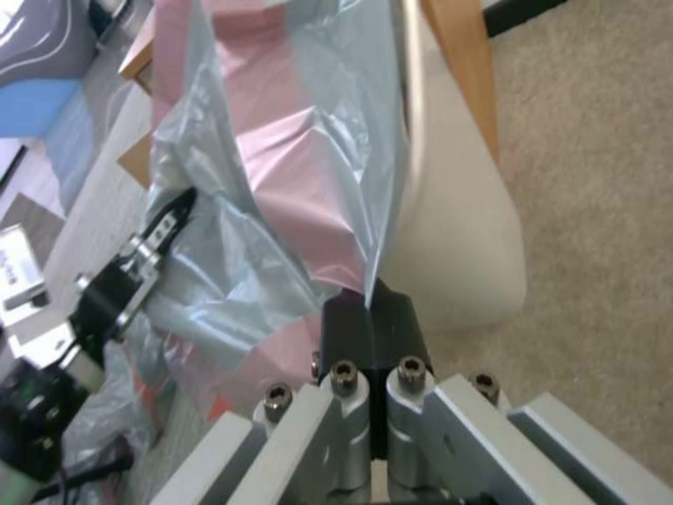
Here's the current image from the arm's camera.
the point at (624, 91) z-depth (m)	0.546
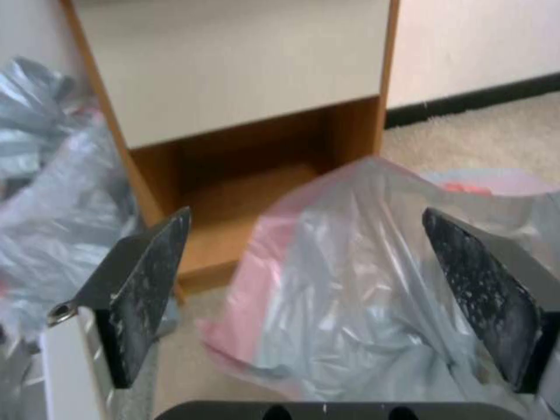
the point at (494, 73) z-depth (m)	0.895
